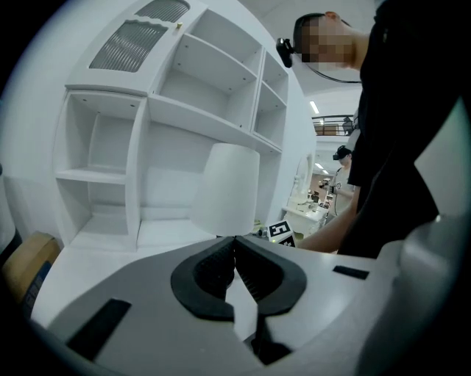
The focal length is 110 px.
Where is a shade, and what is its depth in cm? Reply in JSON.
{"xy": [223, 211], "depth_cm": 20.6}
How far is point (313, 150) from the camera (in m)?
1.862
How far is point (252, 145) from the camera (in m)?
0.615
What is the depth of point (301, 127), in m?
1.299
